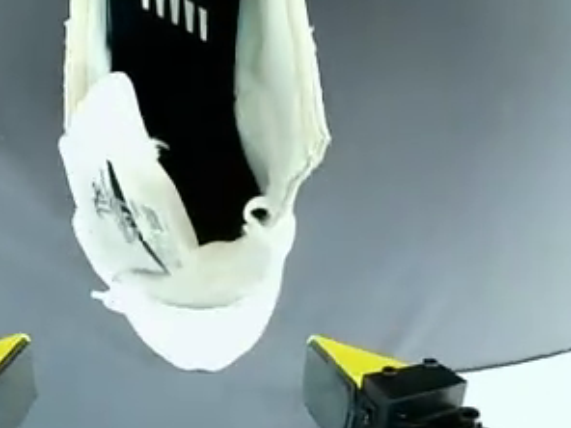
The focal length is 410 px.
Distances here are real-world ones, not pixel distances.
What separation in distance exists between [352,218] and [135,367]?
0.198m

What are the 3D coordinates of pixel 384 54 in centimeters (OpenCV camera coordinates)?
(6.1, -8.8, 21.8)

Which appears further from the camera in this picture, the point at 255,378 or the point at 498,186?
the point at 255,378

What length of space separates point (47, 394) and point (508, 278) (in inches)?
16.67

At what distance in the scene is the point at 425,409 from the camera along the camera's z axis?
0.257 ft

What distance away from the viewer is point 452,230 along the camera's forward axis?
285 mm

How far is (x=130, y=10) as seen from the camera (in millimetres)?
147

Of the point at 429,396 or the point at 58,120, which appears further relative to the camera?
the point at 58,120

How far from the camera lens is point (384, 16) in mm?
208

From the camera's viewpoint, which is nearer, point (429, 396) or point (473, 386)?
point (429, 396)

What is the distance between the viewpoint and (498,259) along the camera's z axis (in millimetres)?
311

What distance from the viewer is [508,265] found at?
0.317 m

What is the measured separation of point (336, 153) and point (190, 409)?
250 mm

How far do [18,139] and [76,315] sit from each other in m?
0.135

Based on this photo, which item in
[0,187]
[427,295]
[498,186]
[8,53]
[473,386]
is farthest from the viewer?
[473,386]

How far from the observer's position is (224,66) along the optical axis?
0.172m

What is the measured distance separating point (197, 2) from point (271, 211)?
0.319 ft

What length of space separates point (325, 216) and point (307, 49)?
151mm

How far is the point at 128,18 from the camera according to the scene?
0.149 metres

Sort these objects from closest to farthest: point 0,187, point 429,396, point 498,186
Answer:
1. point 429,396
2. point 0,187
3. point 498,186

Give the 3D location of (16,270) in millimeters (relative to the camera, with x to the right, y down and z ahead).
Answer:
(-181, 43, 234)

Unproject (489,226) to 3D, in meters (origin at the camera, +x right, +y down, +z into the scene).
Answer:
(0.162, 0.012, 0.292)

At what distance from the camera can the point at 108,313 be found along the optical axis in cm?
26.3
